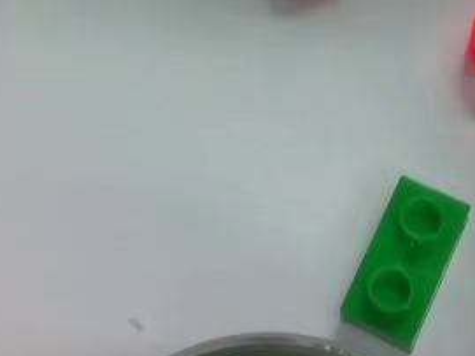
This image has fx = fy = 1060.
The width of the green block at pixel (398, 281) is 1.5 cm.
The longest measurement of the green block at pixel (398, 281) is around 3.1 cm.
